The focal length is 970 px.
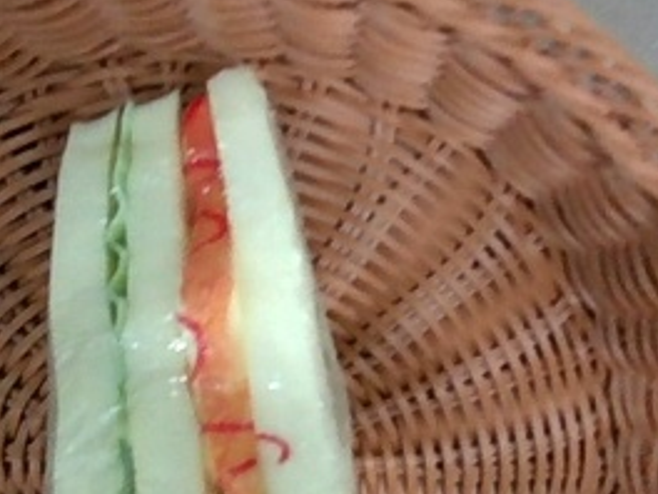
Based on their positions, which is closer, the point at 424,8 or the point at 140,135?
the point at 424,8

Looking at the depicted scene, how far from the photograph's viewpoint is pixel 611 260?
22.8cm

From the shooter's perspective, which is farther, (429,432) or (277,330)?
(429,432)

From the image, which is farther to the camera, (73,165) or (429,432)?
(429,432)

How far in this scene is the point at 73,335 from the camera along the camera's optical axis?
0.626 ft

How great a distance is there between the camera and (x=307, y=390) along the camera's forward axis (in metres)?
0.178

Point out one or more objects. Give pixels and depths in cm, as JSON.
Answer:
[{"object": "sandwich", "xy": [210, 427], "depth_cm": 17.4}, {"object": "basket", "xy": [596, 250], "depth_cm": 23.1}]

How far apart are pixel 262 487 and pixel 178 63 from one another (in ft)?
0.366

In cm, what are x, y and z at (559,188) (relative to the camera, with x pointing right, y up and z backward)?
(5.5, 1.4, -22.5)

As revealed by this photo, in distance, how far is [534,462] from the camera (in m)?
0.257

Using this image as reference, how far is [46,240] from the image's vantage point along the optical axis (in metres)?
0.246

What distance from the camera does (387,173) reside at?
238 mm

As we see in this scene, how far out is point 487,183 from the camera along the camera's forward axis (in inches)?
9.49

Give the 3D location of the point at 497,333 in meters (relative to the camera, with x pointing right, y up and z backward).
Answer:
(0.043, -0.022, -0.247)

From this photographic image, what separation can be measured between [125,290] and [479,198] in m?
0.094

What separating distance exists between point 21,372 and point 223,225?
9.1cm

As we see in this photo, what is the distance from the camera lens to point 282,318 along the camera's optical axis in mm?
184

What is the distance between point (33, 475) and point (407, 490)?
0.098 metres
